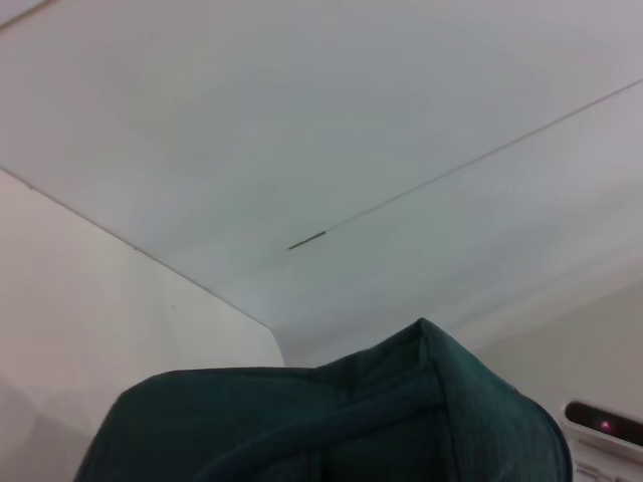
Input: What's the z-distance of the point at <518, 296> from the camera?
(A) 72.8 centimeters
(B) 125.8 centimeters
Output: (B) 125.8 centimeters
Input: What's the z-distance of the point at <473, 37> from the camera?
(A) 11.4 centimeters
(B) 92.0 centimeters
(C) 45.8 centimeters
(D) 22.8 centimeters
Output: (C) 45.8 centimeters
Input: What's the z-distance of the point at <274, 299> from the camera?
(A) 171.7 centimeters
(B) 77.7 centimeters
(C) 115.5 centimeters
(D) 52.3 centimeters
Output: (B) 77.7 centimeters
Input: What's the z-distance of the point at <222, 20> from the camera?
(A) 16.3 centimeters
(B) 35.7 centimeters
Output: (B) 35.7 centimeters
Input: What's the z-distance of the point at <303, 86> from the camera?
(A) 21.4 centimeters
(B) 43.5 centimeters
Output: (B) 43.5 centimeters
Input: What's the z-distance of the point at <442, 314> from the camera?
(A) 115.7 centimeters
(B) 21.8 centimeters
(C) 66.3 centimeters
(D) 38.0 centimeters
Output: (A) 115.7 centimeters
